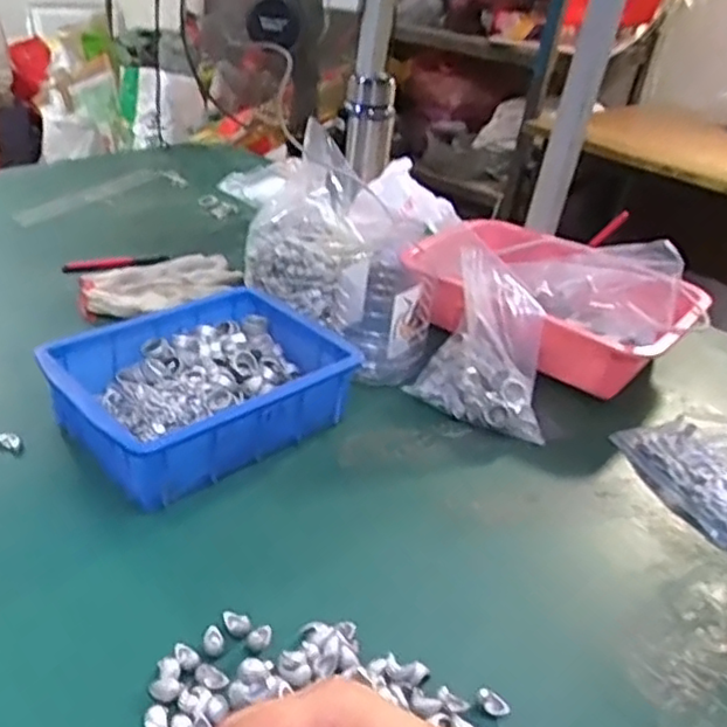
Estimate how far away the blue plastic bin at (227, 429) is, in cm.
65.3
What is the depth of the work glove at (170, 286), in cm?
87.0
